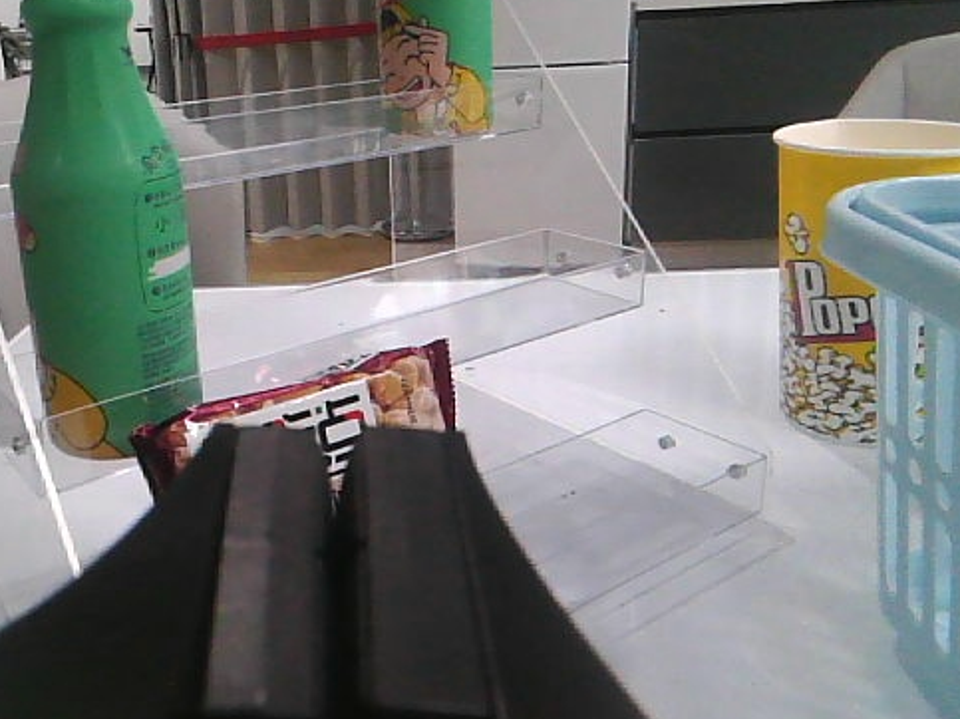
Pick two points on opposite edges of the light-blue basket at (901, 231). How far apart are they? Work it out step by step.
Real size ≈ 18.9 cm
Opposite edges: (898, 179), (898, 650)
Size in the image = 650 - 179 = 471 px
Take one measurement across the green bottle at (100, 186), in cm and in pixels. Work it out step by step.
Real size ≈ 6.1 cm
Opposite edges: (15, 196), (179, 177)
Size in the image = √((179 - 15)² + (196 - 177)²) = 165 px
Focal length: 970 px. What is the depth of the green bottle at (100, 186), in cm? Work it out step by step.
Depth = focal length · real size / size in the image = 970 · 6.1 / 165 = 35.9 cm
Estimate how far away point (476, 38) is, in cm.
54.0
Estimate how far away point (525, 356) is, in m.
0.75
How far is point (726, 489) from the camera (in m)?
0.54
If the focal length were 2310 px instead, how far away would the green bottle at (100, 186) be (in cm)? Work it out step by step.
Depth = focal length · real size / size in the image = 2310 · 6.1 / 165 = 85.4 cm
